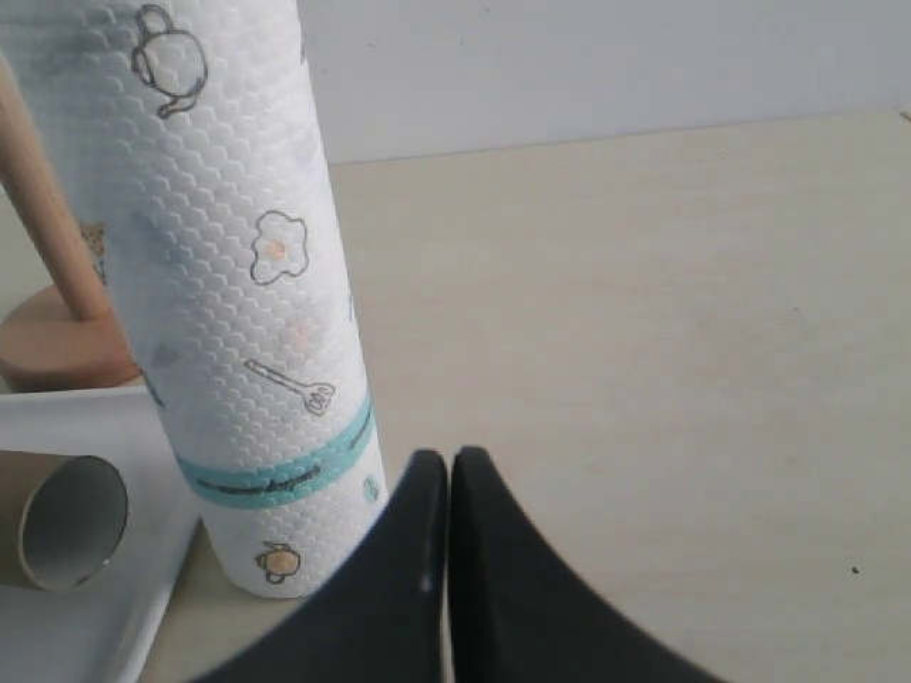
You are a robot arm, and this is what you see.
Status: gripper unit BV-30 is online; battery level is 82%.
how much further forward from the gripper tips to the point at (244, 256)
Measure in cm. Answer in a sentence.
The point at (244, 256) is 10.3 cm ahead.
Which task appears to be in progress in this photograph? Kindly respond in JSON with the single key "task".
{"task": "replacing the paper towel roll on a wooden holder"}
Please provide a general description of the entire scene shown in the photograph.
A white, textured paper roll printed with kitchen-themed drawings stands on a light wooden surface, with a pale wall behind it. To the left are a round wooden base with an upright rod and a light-coloured tray holding a hollow brown cardboard tube. The dark tips of a gripper are visible at the bottom of the image.
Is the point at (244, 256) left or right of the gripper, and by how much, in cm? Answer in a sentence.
It comes to 6.1 cm to the left.
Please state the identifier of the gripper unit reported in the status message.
BV-30
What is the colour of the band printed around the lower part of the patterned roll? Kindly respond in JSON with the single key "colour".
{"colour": "teal"}
